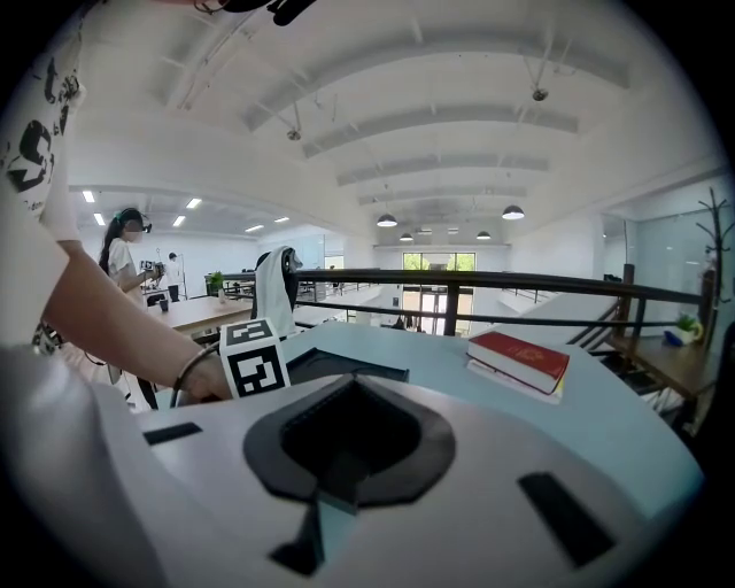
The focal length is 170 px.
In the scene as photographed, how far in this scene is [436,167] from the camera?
363.3cm

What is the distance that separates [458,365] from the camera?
43.9 centimetres

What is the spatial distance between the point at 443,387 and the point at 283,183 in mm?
4214

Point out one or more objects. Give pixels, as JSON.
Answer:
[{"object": "red book", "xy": [520, 358]}]

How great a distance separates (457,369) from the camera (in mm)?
425

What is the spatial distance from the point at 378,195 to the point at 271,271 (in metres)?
5.627

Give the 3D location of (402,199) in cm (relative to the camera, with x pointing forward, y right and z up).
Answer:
(529.4, 131.0, 312.0)

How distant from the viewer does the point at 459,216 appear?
18.891ft

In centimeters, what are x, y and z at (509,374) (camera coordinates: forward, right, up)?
(34.0, 37.3, -21.0)

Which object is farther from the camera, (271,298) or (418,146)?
(418,146)

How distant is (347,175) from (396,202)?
2299 millimetres

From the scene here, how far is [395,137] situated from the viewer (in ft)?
9.568

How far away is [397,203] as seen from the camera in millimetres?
6172

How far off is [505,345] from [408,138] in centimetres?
432.5

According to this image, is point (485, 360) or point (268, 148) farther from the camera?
point (268, 148)

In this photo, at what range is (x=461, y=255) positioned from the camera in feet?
20.302

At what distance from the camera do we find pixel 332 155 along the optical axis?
3552 millimetres

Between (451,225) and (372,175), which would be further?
(451,225)
